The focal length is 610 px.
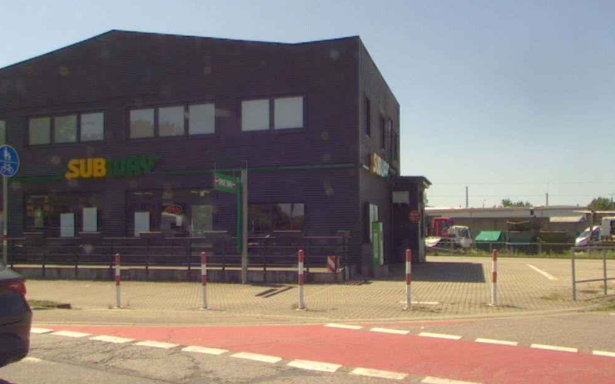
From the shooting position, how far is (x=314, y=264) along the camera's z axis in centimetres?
1952

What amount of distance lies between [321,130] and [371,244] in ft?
14.3

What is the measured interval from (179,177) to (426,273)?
9049 millimetres

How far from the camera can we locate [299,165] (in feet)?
65.3

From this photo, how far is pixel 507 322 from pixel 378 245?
9313 mm

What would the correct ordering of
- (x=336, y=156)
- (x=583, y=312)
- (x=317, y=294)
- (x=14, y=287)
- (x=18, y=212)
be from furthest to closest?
(x=18, y=212)
(x=336, y=156)
(x=317, y=294)
(x=583, y=312)
(x=14, y=287)

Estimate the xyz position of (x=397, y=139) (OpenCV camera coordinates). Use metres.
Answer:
(4.15, -2.33, 28.77)

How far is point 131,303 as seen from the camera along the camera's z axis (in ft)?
41.3

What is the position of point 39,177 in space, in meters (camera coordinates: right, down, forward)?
(-10.20, -0.55, 22.72)

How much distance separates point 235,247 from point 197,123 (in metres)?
4.43

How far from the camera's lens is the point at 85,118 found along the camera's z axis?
22.5 meters

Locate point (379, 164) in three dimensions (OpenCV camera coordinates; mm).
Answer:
(2597, -960, 22296)

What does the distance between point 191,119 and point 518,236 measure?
31904 mm

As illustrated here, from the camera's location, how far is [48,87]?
2295 cm

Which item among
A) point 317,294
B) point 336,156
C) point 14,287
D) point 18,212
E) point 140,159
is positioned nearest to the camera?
point 14,287

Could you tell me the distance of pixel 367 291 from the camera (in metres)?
14.3

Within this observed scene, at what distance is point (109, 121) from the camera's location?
22.1 m

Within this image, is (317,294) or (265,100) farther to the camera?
(265,100)

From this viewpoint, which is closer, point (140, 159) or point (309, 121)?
point (309, 121)

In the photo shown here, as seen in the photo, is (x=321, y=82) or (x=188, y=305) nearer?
(x=188, y=305)

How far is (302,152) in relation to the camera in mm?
19956

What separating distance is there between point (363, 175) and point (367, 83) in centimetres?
322

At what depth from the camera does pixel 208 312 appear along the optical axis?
1052 centimetres
